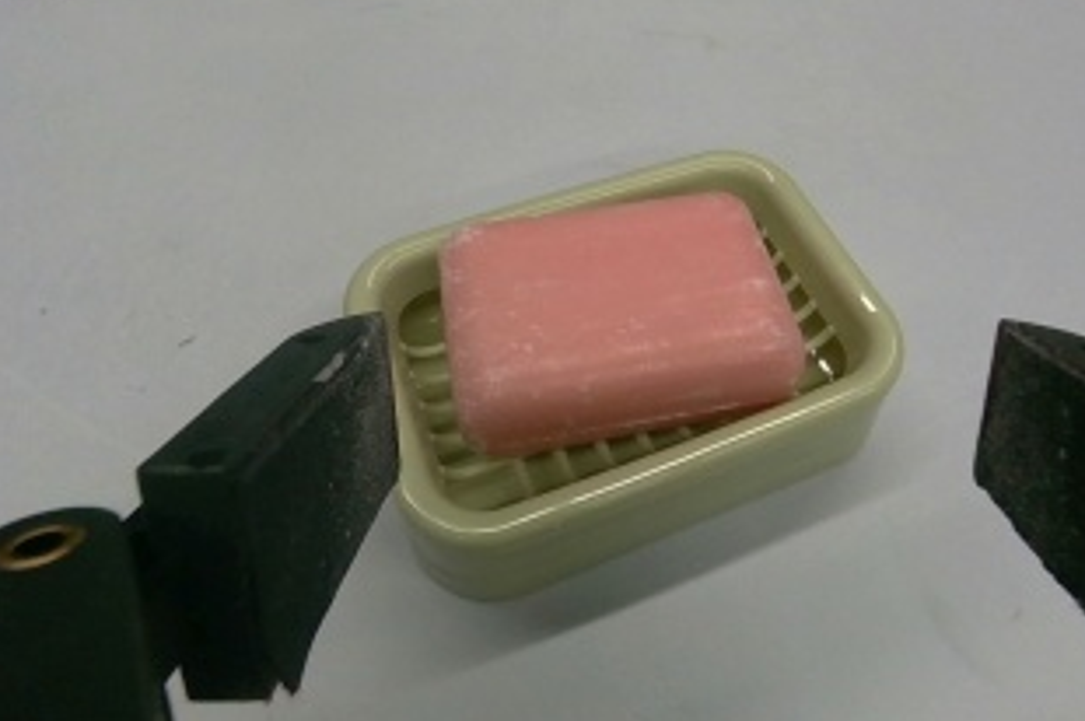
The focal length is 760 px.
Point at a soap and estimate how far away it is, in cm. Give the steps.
Pixel: (621, 327)
Edge pixels: (449, 347), (780, 292)
Size in the image = √((780 − 449)² + (347 − 292)²) = 336 px
Physical size ≈ 7.3 cm
Depth = focal length × physical size / size in the image = 760 × 7.3 / 336 = 16.5 cm
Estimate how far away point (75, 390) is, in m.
0.200
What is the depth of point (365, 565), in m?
0.177
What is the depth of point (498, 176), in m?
0.249
